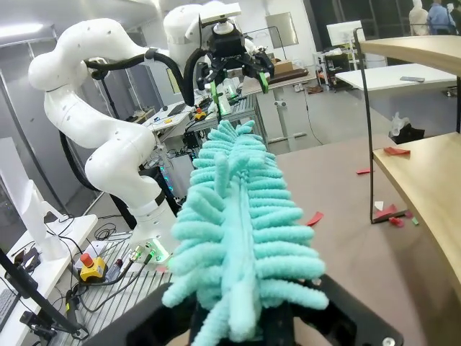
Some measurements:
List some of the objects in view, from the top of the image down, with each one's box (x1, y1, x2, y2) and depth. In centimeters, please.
1. white computer monitor: [327, 20, 366, 46], 429.5 cm
2. brown cardboard box: [274, 61, 293, 75], 205.2 cm
3. black keyboard: [168, 103, 186, 117], 259.1 cm
4. white plastic bag: [390, 112, 410, 136], 157.3 cm
5. wooden shelf: [374, 133, 461, 299], 28.3 cm
6. white computer monitor: [0, 138, 66, 244], 68.8 cm
7. red paper scrap: [384, 147, 411, 155], 36.8 cm
8. white paper scrap: [375, 201, 384, 211], 49.6 cm
9. red paper scrap: [375, 204, 398, 218], 47.3 cm
10. red paper scrap: [306, 212, 324, 226], 53.6 cm
11. red paper scrap: [389, 217, 405, 228], 43.5 cm

